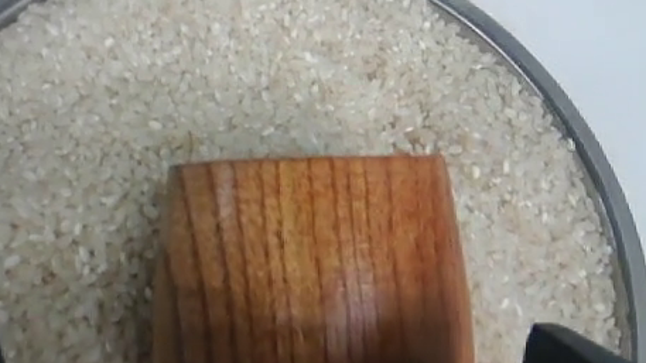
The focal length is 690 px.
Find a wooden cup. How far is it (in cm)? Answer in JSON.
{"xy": [311, 325], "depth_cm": 12.9}
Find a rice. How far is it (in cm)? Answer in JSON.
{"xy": [85, 127], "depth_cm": 19.5}
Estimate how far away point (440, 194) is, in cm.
14.4
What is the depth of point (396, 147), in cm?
21.7
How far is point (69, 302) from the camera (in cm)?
17.9
